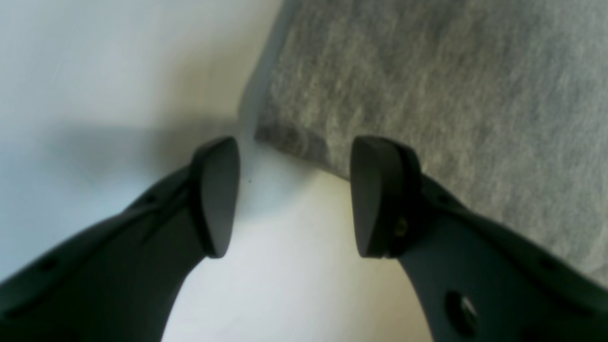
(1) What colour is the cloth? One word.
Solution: Grey
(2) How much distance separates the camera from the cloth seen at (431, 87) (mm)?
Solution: 137 millimeters
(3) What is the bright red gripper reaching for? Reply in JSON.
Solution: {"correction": "the gripper is black, not bright red", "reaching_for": "corner of a grey cloth"}
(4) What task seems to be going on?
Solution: Picking up or folding a cloth
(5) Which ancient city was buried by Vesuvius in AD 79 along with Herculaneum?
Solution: Pompeii
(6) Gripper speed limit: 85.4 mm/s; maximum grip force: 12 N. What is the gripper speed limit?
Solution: 85.4 mm/s
